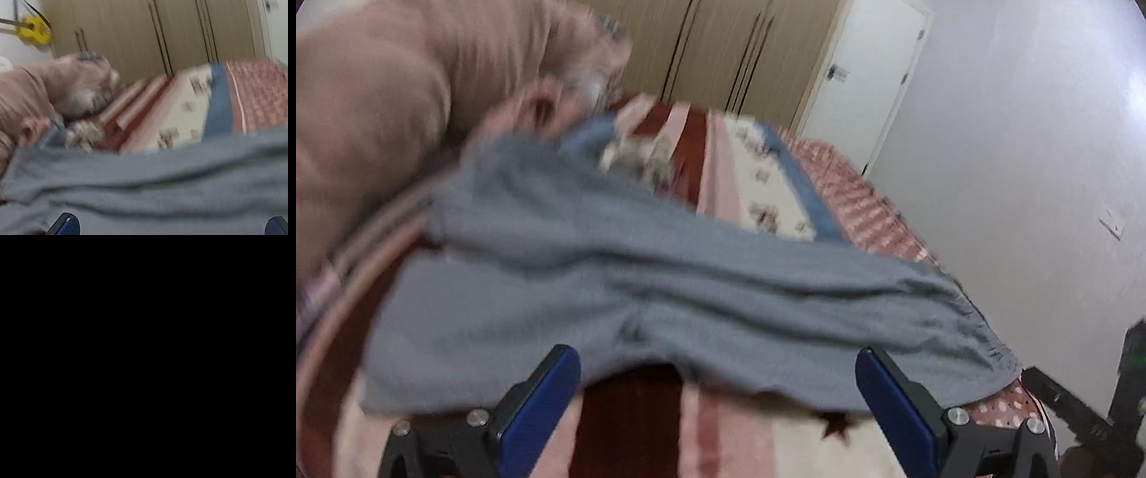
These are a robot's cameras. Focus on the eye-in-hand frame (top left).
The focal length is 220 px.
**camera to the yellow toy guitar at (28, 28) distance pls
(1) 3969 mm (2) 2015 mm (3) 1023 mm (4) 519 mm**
(2) 2015 mm

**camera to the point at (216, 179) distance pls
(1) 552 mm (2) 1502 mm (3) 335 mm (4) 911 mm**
(3) 335 mm

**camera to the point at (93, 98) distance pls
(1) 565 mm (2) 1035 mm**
(2) 1035 mm

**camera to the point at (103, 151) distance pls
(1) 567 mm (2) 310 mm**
(1) 567 mm

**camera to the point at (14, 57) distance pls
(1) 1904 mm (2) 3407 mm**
(1) 1904 mm

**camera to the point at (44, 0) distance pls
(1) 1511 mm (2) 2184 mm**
(2) 2184 mm

